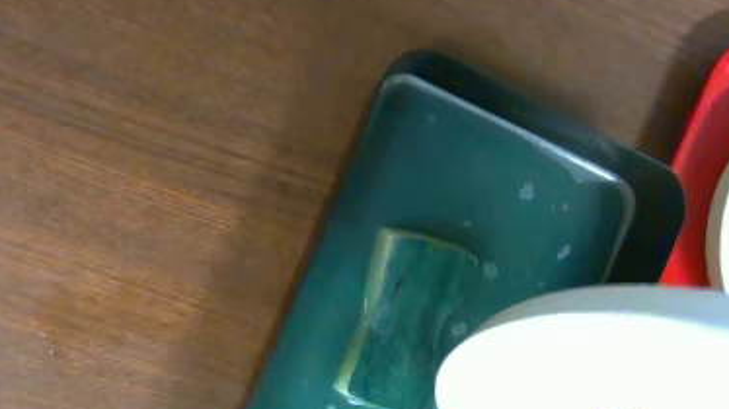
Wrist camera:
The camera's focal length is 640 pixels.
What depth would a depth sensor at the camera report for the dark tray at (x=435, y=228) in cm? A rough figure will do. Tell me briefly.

37 cm, roughly.

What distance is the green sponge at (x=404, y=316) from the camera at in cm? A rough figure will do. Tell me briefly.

I'd say 35 cm.

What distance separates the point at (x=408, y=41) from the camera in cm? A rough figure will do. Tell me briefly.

36 cm, roughly.

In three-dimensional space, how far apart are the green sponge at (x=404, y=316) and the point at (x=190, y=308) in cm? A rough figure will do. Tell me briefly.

approx 12 cm

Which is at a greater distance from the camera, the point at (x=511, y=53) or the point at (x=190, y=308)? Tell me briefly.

The point at (x=511, y=53).

